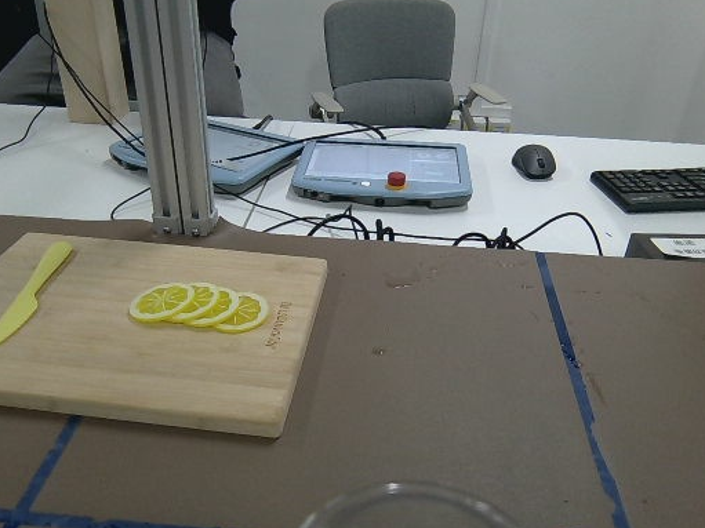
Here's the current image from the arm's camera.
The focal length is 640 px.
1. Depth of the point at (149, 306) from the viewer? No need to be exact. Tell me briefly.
The camera sees the point at (149, 306) at a depth of 57 cm.
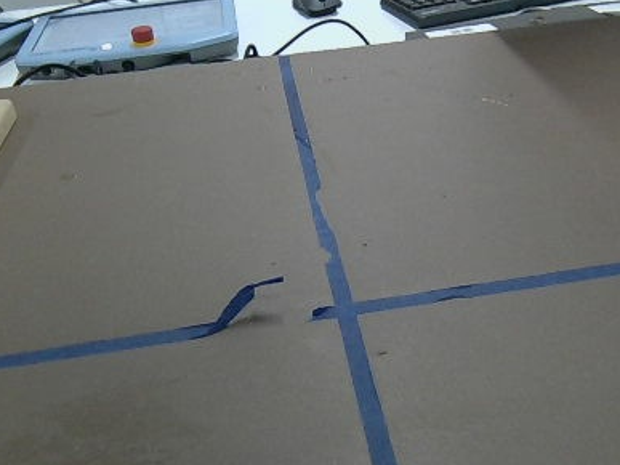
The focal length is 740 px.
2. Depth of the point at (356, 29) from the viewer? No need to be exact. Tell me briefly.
The camera sees the point at (356, 29) at a depth of 109 cm.
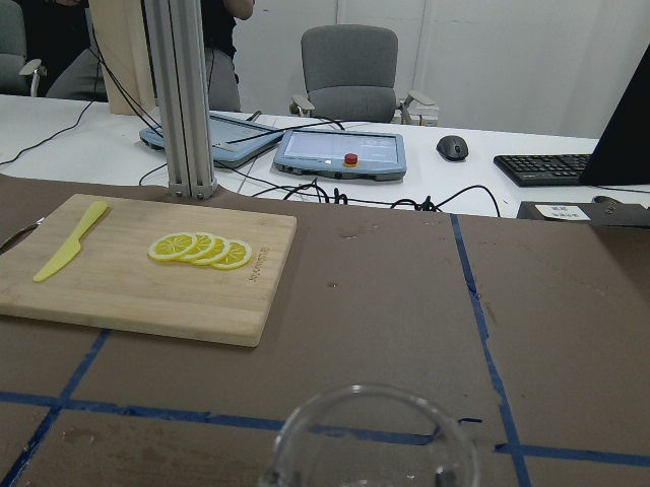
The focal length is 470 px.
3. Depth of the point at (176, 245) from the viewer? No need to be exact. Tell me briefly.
The camera sees the point at (176, 245) at a depth of 58 cm.
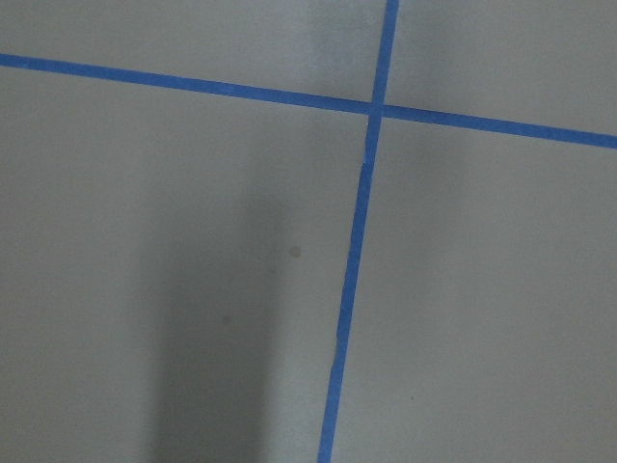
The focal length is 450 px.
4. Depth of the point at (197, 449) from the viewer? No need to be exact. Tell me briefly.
The camera sees the point at (197, 449) at a depth of 35 cm.
